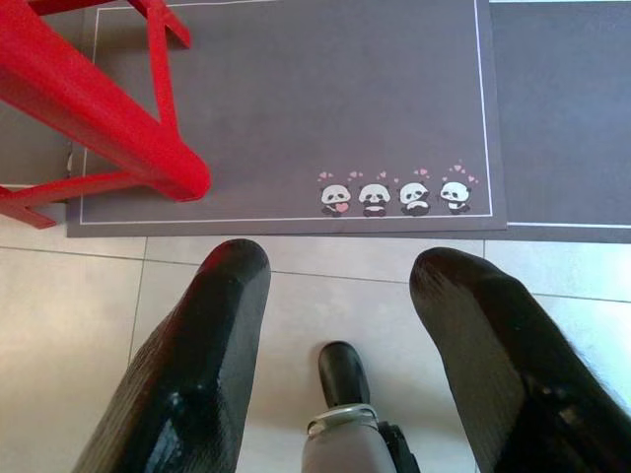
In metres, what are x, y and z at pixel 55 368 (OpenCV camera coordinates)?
(-0.463, 0.234, 0.705)

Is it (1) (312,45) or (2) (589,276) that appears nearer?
(2) (589,276)

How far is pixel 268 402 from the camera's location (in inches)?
25.64

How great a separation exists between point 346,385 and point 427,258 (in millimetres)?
549

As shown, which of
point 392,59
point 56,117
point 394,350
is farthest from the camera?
point 392,59

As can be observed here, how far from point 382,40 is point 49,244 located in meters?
0.71

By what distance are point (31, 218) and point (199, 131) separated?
32.4 centimetres

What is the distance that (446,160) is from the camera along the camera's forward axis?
0.68 metres

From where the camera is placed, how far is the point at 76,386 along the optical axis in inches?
27.48

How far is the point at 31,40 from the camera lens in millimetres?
369

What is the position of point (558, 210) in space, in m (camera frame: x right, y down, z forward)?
(0.397, -0.042, 0.663)

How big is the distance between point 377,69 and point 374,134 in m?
0.12

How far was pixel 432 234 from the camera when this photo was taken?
26.36 inches

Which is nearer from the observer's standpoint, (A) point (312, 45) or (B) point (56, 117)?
(B) point (56, 117)

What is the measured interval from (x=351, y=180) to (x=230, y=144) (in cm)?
22.5

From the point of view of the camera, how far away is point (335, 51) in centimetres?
72.7

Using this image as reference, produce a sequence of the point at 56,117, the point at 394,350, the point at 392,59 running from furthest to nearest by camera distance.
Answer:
the point at 392,59
the point at 394,350
the point at 56,117

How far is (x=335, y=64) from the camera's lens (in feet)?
2.37

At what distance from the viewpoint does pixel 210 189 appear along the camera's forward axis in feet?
2.32

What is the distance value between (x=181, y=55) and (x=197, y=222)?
318 millimetres

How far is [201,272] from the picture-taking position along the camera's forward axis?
0.09m

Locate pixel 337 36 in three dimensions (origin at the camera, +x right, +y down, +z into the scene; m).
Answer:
(0.035, -0.363, 0.732)

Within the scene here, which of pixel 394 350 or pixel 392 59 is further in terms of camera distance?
pixel 392 59
